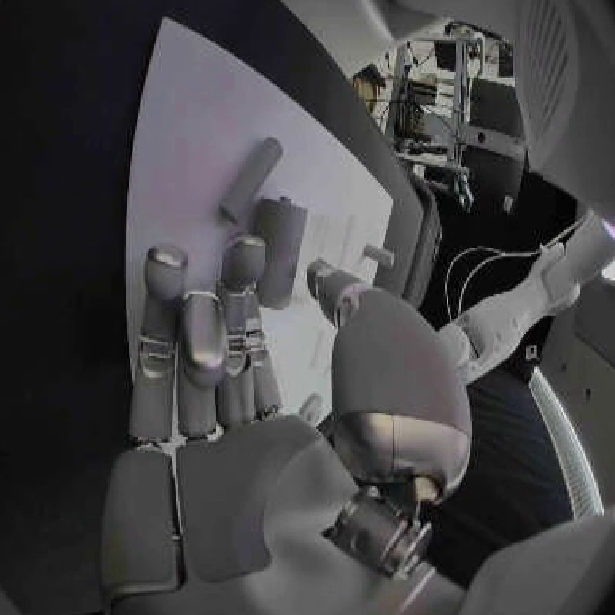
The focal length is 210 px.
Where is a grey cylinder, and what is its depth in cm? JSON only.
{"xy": [242, 191], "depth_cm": 11.7}
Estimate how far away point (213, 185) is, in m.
0.12
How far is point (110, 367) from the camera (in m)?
0.10
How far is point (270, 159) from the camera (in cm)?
12.3
